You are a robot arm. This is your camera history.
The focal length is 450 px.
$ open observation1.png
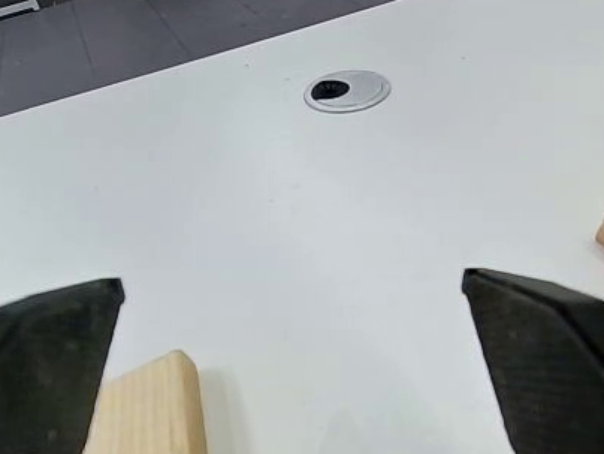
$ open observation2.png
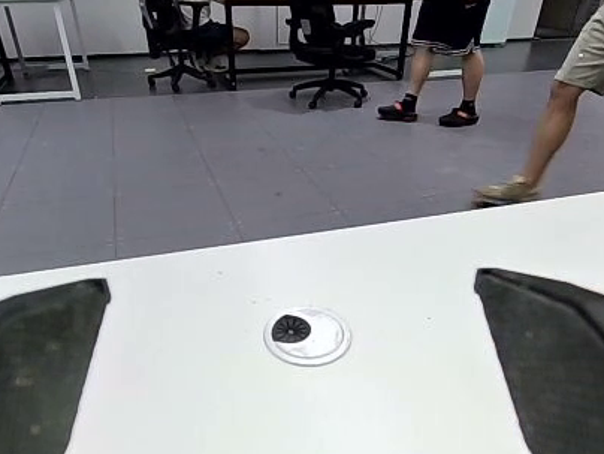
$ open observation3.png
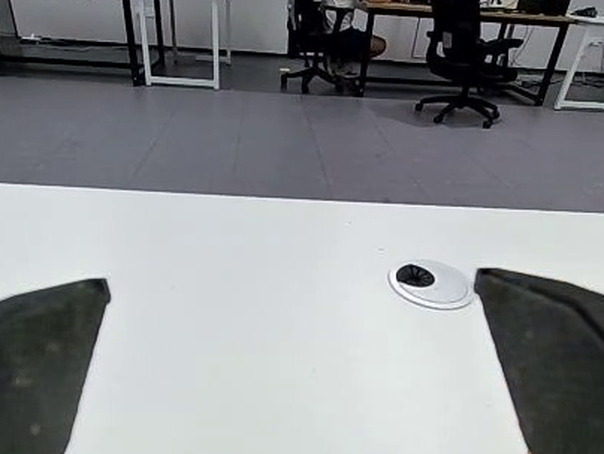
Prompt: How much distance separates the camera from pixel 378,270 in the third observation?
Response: About 13.8 inches.

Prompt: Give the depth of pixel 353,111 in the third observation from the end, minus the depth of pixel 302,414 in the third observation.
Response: 5.3 inches.

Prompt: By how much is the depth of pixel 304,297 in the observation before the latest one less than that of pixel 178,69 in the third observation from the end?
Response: 3.6 inches.

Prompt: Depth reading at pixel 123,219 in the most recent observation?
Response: About 15.0 inches.

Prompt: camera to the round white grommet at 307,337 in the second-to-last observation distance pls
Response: About 12.0 inches.

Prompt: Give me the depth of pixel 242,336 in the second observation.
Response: About 11.9 inches.

